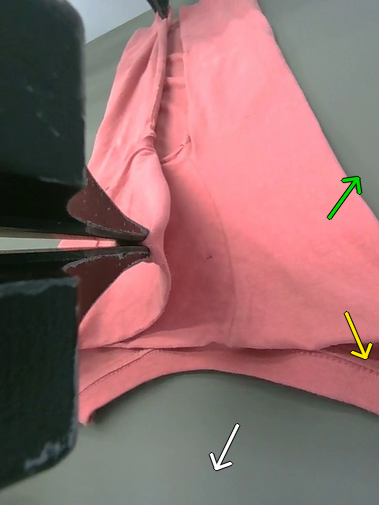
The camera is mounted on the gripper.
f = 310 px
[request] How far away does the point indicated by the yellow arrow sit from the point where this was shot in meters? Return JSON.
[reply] {"value_m": 0.151}
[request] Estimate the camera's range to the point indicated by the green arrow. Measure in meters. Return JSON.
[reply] {"value_m": 0.218}
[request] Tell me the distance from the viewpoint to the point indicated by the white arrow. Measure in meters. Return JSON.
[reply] {"value_m": 0.159}
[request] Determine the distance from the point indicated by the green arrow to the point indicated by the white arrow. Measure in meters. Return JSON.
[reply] {"value_m": 0.204}
